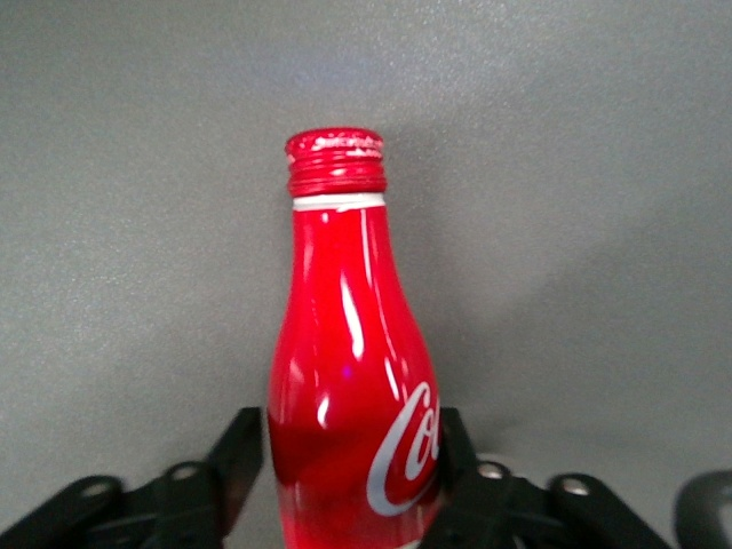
Operator: Okay, the bottle at (348,332) versus the surface at (178,103): which one's closer to the camera?
Robot: The bottle at (348,332)
Operator: How far from the camera would you say the surface at (162,219) is? I need it in cm.
Robot: 15.4cm
Operator: In this picture, how far from the camera is the surface at (645,89)? I need it in cm.
Robot: 15.2cm
Operator: Estimate the camera's range to the surface at (389,192). I need it in cm.
Robot: 15.5cm
Operator: What is the depth value of the surface at (677,227)? I need it in cm.
Robot: 15.7cm
